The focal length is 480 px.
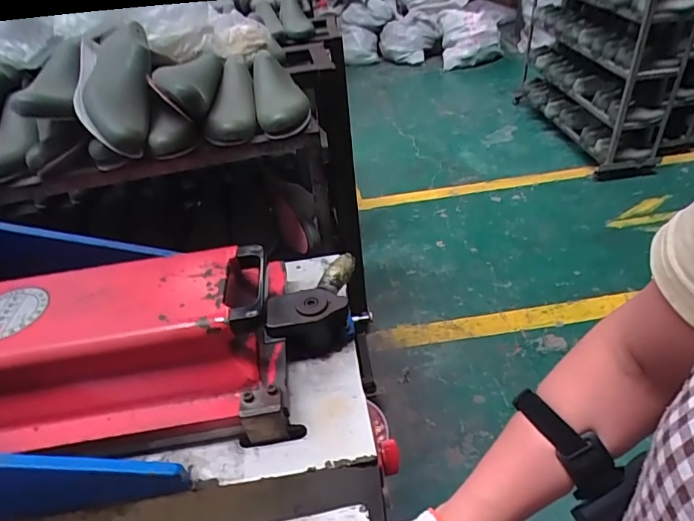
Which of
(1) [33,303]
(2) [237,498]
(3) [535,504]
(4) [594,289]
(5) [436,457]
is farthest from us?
(4) [594,289]

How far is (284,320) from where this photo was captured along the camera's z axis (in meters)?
0.653

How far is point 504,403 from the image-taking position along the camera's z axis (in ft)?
5.266

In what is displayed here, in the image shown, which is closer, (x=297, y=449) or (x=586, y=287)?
(x=297, y=449)

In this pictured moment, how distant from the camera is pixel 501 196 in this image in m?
2.665

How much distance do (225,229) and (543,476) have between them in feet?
3.358

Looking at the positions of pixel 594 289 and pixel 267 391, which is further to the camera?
pixel 594 289

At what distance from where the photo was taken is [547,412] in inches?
15.98

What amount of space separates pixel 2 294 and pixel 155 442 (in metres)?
0.293

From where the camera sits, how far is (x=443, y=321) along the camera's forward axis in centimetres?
192.4

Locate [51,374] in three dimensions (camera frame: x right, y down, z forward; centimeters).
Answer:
(-34.8, 13.5, 57.7)

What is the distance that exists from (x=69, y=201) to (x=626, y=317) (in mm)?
1143

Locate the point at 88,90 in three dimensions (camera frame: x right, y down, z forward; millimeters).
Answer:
(-388, -256, 733)

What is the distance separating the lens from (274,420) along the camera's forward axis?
0.568 m

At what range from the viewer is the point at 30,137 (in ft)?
2.709

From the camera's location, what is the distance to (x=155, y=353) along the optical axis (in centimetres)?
57.7

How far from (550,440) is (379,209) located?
2.401 m

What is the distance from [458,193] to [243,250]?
2.247 meters

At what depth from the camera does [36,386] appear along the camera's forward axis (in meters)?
0.584

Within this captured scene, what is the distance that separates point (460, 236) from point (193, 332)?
1.965 meters

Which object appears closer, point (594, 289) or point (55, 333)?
point (55, 333)

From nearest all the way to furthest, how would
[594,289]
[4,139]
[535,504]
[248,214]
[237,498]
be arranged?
1. [535,504]
2. [237,498]
3. [4,139]
4. [248,214]
5. [594,289]

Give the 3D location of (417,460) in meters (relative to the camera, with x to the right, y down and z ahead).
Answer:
(0.213, 0.602, 1.456)
